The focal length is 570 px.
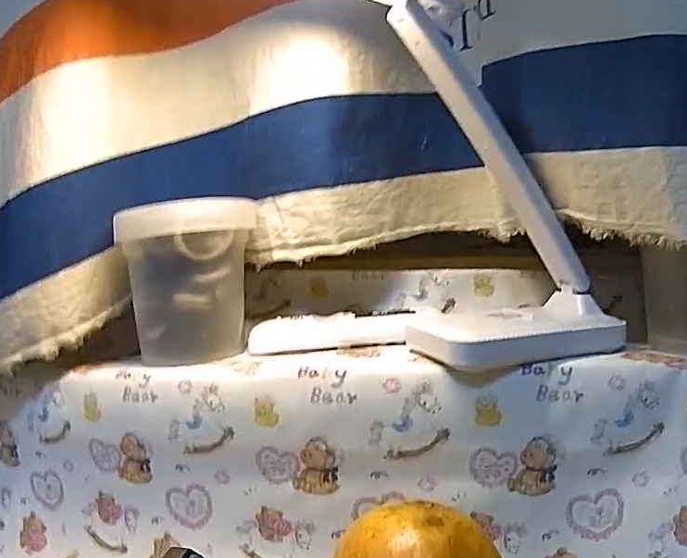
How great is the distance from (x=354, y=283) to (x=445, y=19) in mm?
214

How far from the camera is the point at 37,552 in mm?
361

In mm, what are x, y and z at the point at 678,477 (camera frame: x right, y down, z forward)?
(197, 113, 279)

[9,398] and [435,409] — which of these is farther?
[9,398]

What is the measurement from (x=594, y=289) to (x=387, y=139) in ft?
0.59

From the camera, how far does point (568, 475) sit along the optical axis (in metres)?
0.30

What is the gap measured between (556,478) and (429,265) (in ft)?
0.66

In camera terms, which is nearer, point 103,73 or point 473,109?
point 473,109

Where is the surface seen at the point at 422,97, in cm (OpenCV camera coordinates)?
(5.5, -13.9, 41.6)

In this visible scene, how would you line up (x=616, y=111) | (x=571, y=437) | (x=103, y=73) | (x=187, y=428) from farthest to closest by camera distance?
(x=103, y=73) > (x=187, y=428) > (x=571, y=437) > (x=616, y=111)

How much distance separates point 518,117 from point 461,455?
0.671 ft

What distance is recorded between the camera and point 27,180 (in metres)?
0.34

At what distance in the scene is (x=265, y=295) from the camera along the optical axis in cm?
46.2

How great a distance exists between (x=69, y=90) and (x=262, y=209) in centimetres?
17.1

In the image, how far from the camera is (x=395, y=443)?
31.9cm

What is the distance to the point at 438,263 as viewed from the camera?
0.45 m

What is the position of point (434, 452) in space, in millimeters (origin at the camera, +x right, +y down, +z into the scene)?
(52, 100, 314)

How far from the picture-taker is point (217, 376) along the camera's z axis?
345 mm

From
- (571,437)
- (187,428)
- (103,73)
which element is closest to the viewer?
(571,437)

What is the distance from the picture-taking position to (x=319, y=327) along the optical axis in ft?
1.27

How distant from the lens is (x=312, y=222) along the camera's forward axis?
0.39 meters

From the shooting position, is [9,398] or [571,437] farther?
[9,398]

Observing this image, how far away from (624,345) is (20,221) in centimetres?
41.3
